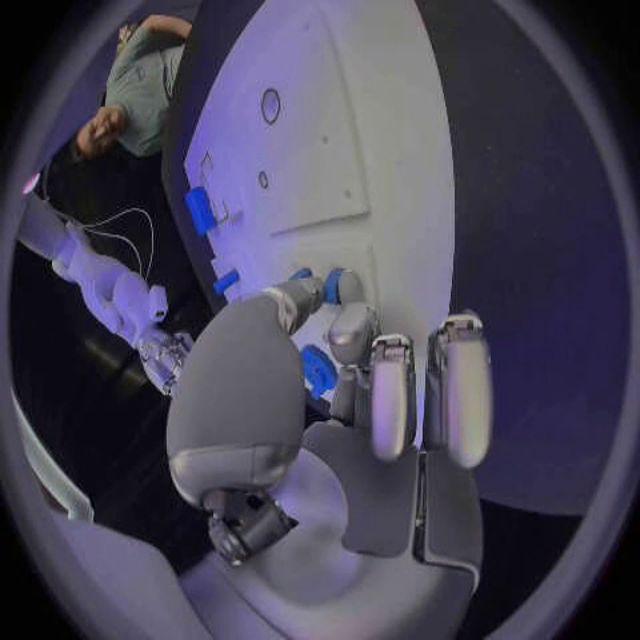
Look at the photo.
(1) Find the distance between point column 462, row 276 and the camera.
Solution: ~3.3 inches
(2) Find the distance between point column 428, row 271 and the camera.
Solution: ~3.8 inches
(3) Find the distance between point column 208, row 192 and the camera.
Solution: ~8.2 inches
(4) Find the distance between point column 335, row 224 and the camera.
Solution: ~4.8 inches
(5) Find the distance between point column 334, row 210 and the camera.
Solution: ~4.3 inches
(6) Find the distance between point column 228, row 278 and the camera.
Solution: ~9.2 inches
